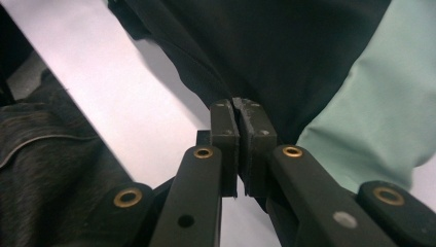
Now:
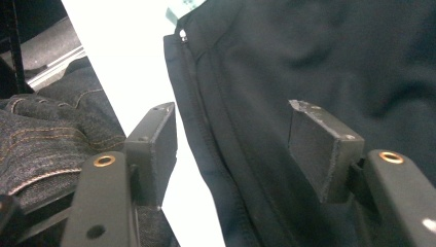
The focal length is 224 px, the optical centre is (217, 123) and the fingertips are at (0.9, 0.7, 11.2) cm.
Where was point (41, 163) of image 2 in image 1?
[24, 134]
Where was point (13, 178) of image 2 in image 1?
[8, 148]
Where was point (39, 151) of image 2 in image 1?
[22, 129]
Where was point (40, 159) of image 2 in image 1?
[23, 132]
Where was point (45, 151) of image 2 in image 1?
[26, 128]
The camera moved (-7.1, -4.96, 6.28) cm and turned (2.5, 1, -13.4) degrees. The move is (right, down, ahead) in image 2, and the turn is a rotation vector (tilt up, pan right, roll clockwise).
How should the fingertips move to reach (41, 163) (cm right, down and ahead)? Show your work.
Same point in image 1: (24, 134)
Lens distortion: small
Without the rotation = (24, 134) rotated by (-2.5, -1, 13.4) degrees = (19, 98)
Parallax in y = 98 − 163 = -65 px
Pixels from centre = 98 − 123 = -25 px
Depth = (focal length × move down − pixels from centre × move ahead) ÷ parallax = (224 × (-4.96) − (-25) × 6.28) ÷ (-65) = (-1111.04 − (-157)) ÷ (-65) = -954.04 ÷ (-65) = 14.7 cm
Right of the camera ≈ -11.7 cm
Down from the camera ≈ 2.6 cm
Offset = (right, down, depth) − fingertips = (-11.7, 2.6, 14.7) − (0.9, 0.7, 11.2) = (-12.6, 1.9, 3.5) cm
Would closing now pinch that exact spot? no
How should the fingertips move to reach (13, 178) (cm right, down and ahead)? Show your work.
Same point in image 1: (8, 148)
Lens distortion: small
Without the rotation = (8, 148) rotated by (-2.5, -1, 13.4) degrees = (-1, 108)
Parallax in y = 108 − 178 = -70 px
Pixels from centre = 108 − 123 = -15 px
Depth = (focal length × move down − pixels from centre × move ahead) ÷ parallax = (224 × (-4.96) − (-15) × 6.28) ÷ (-70) = (-1111.04 − (-94.2)) ÷ (-70) = -1016.84 ÷ (-70) = 14.5 cm
Right of the camera = (x − centre x) × depth ÷ focal length = (13 − 217) × 14.5 ÷ 224 = -13.2 cm
Down from the camera = (y − centre y) × depth ÷ focal length = (178 − 123) × 14.5 ÷ 224 = 3.6 cm
Offset = (right, down, depth) − fingertips = (-13.2, 3.6, 14.5) − (0.9, 0.7, 11.2) = (-14.1, 2.9, 3.3) cm
Would closing now pinch that exact spot? no
